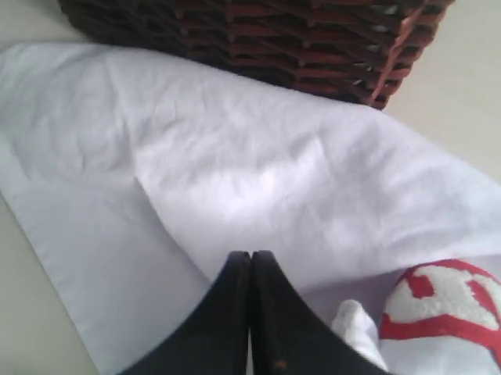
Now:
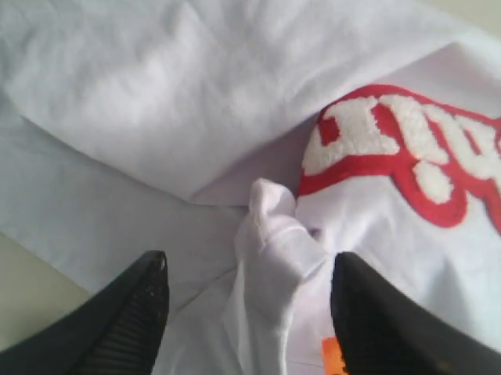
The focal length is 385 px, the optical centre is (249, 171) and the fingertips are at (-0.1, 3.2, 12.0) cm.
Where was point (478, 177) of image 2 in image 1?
out of view
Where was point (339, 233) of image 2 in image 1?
out of view
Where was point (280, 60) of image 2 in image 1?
[389, 207]
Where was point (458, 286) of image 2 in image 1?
out of view
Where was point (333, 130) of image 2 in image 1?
[427, 288]
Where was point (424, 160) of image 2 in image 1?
out of view
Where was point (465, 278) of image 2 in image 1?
out of view
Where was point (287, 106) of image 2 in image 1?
[383, 250]
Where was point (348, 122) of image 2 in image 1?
[444, 285]
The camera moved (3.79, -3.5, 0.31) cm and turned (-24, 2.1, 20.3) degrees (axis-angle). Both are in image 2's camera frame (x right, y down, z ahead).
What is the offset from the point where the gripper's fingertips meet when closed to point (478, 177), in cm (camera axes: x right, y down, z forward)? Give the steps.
In image 1: out of view, so can't triangulate
Depth ~ 18.2 cm
Right of the camera = (x - centre x) * depth / focal length = (478 - 249) * 18.2 / 385 = 10.8 cm
Down from the camera = (y - centre y) * depth / focal length = (177 - 171) * 18.2 / 385 = 0.3 cm
From the fingertips = (right, down, depth) - fingertips = (10.8, 0.3, 18.2) - (-0.1, 3.2, 12.0) = (10.9, -2.9, 6.2) cm
Would the fingertips close on that exact spot? no
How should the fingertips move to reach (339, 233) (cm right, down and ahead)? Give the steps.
In image 1: out of view, so can't triangulate
Depth ~ 15.6 cm
Right of the camera = (x - centre x) * depth / focal length = (339 - 249) * 15.6 / 385 = 3.6 cm
Down from the camera = (y - centre y) * depth / focal length = (233 - 171) * 15.6 / 385 = 2.5 cm
From the fingertips = (right, down, depth) - fingertips = (3.6, 2.5, 15.6) - (-0.1, 3.2, 12.0) = (3.7, -0.7, 3.6) cm
Would the fingertips close on that exact spot? no
